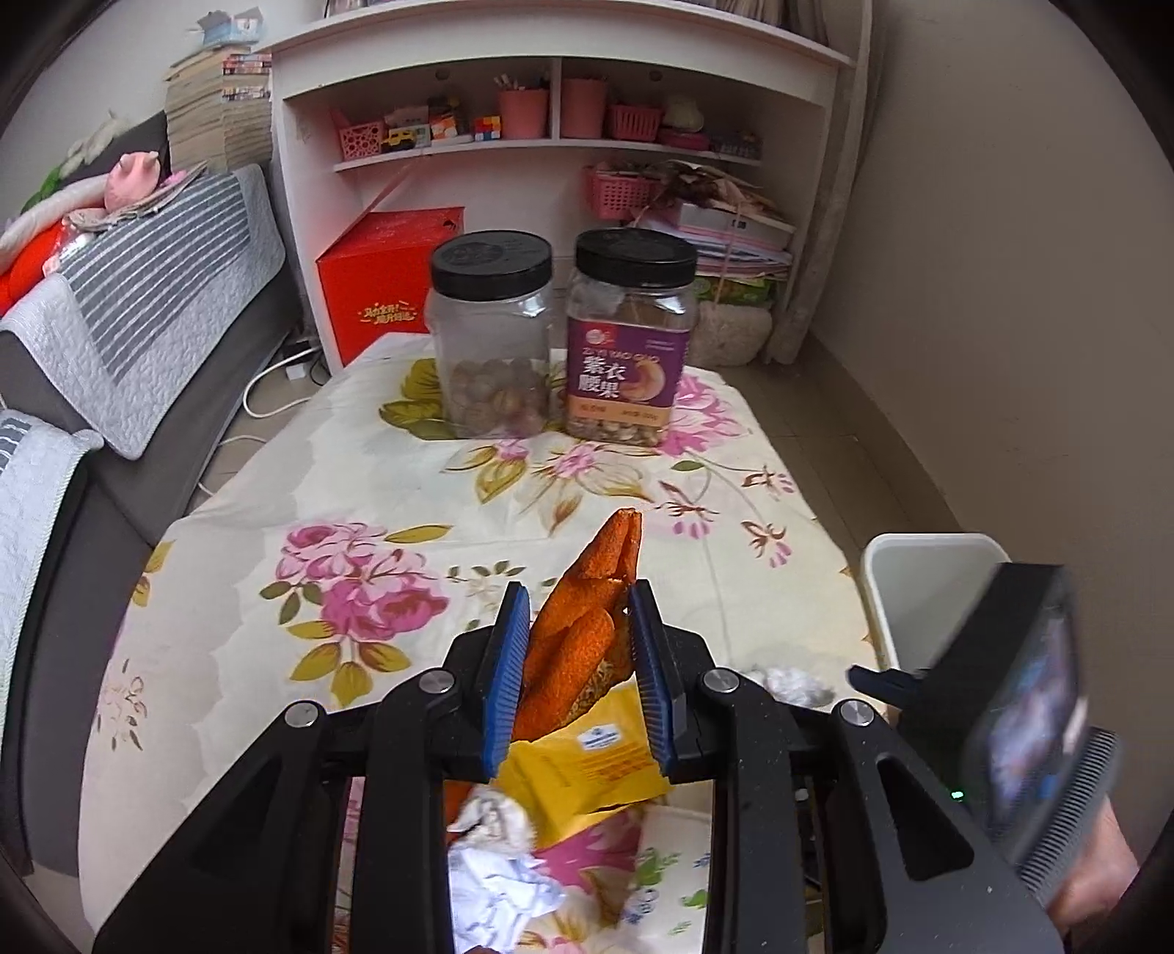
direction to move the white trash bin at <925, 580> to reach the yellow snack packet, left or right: left
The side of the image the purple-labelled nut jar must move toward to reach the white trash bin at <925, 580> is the right.
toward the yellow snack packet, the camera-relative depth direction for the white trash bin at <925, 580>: closer
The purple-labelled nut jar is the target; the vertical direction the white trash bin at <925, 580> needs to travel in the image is up.
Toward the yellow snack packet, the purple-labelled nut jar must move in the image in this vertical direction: down.
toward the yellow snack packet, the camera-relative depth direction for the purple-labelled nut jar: closer
